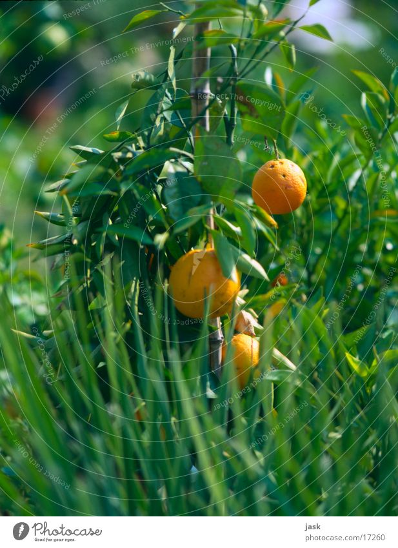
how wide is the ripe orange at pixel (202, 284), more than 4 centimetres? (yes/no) yes
